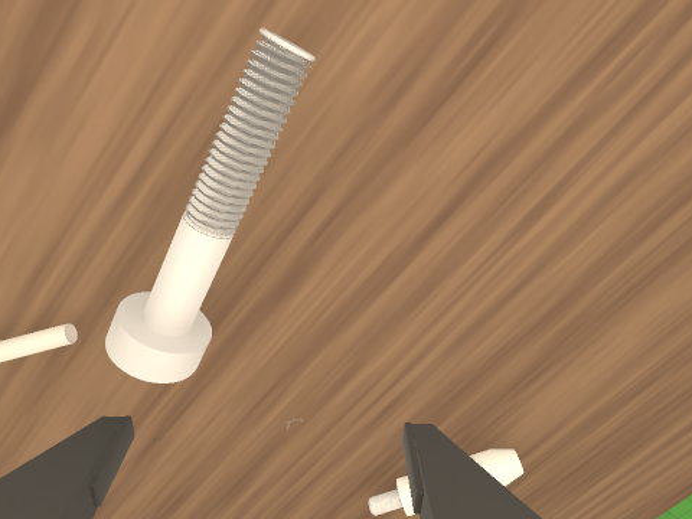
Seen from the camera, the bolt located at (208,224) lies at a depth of 102 millimeters.
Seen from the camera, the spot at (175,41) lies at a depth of 102 millimeters.
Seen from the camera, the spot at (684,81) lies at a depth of 114 millimeters.
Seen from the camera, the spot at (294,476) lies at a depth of 159 millimeters.
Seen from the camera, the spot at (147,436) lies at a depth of 147 millimeters.
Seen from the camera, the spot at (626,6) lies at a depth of 106 millimeters.
